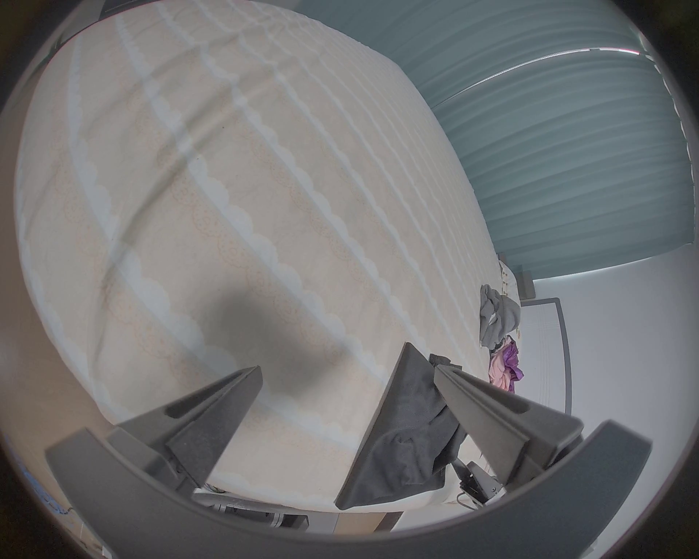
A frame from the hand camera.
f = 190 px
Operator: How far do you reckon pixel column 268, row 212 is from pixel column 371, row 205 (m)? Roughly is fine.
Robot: They're about 0.13 m apart.
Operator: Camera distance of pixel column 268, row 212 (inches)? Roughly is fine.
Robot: I'd say 5 in.
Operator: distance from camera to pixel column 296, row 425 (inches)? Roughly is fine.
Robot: The camera is 5 in from pixel column 296, row 425.
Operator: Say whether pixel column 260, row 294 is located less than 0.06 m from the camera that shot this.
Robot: no
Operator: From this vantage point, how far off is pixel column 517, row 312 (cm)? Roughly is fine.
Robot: 49 cm or so.
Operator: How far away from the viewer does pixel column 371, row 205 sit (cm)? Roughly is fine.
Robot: Roughly 23 cm from the viewpoint.
